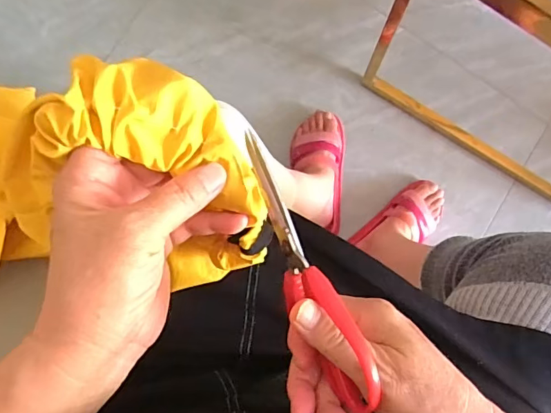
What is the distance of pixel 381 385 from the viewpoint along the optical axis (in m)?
0.22

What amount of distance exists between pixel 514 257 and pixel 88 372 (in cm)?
40.6

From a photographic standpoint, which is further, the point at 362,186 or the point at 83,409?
the point at 362,186

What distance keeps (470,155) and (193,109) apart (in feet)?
2.54

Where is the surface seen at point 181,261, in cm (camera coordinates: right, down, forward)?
(-6.4, 3.9, 33.4)

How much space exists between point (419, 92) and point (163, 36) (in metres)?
0.51

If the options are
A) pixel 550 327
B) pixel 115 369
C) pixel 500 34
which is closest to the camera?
pixel 115 369

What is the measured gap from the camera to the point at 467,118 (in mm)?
937

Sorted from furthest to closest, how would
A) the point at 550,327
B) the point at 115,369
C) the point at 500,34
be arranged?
the point at 500,34 → the point at 550,327 → the point at 115,369

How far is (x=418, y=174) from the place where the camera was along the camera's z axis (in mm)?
913

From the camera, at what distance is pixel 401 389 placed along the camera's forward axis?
0.22m

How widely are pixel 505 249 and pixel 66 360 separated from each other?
17.10 inches

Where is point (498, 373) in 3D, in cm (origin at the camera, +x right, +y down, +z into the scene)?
(20.8, 15.5, 39.9)

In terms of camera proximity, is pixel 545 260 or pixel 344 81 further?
pixel 344 81

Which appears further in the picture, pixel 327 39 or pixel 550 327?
pixel 327 39

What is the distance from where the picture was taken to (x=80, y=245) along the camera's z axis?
22.5 centimetres

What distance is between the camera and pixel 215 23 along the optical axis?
95.7cm

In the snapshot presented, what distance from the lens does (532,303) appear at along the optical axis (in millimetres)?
412

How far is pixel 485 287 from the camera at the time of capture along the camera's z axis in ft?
1.49

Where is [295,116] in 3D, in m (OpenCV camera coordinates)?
(0.043, -0.169, 0.914)

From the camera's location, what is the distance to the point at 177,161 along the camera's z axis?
0.26m

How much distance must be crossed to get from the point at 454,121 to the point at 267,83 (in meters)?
0.38

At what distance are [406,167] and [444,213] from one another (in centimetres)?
12.1
